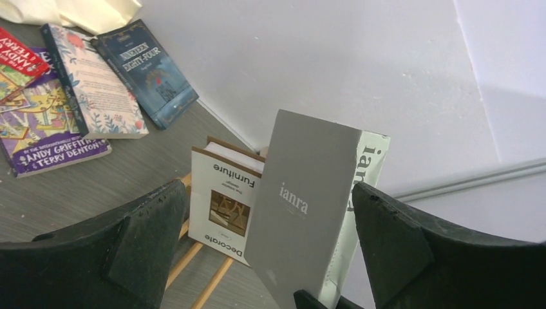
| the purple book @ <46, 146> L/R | left |
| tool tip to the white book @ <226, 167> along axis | 18.4 cm |
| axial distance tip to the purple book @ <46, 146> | 19.6 cm |
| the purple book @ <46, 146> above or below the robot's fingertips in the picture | above |
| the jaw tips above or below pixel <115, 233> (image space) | above |
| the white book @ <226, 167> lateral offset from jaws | left by 7.0 cm |
